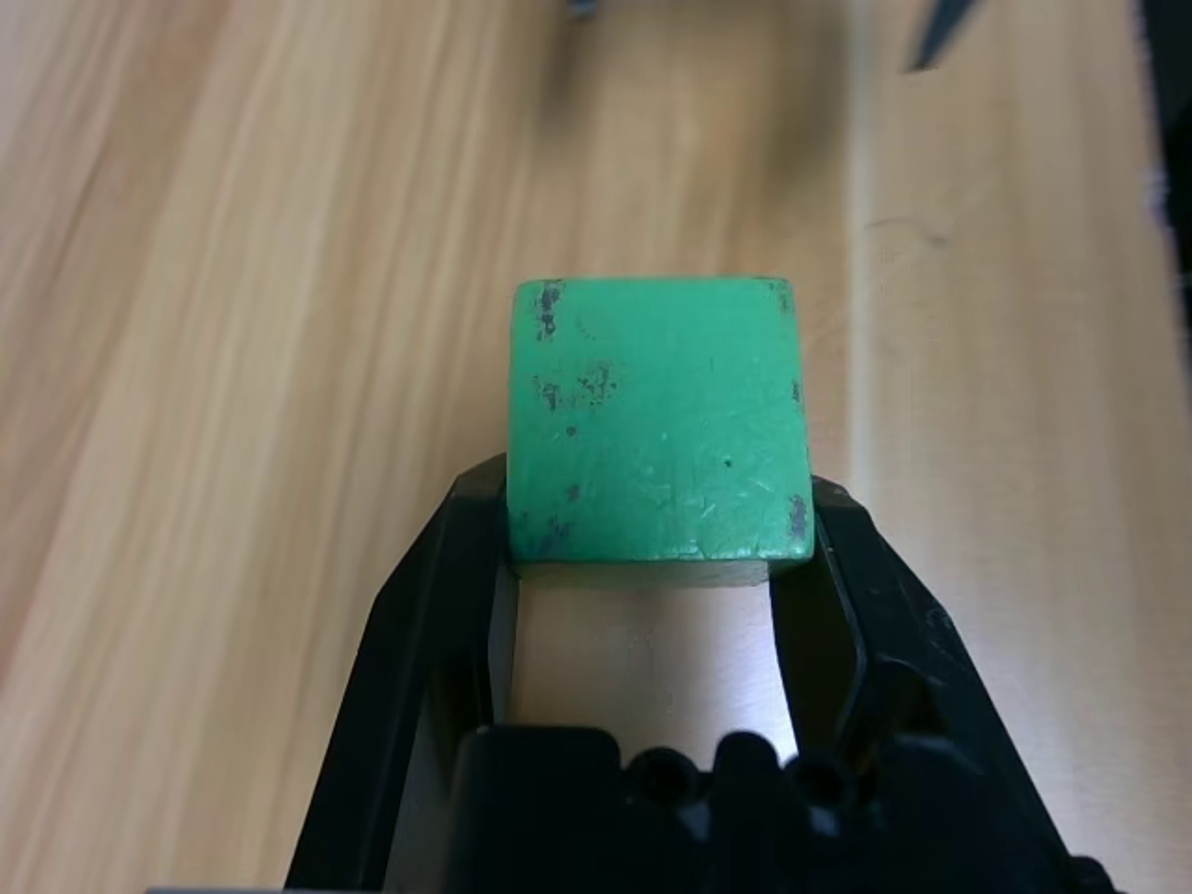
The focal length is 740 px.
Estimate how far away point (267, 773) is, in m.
0.180
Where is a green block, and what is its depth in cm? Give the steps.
Pixel: (652, 392)
Endpoints: (509, 432), (807, 432)
Apparent size = 807 - 509 = 298 px
Real size ~ 3.8 cm
Distance from the camera = focal length * real size / apparent size = 740 * 3.8 / 298 = 9.4 cm
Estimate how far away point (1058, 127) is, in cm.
22.2
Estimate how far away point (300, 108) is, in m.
0.246
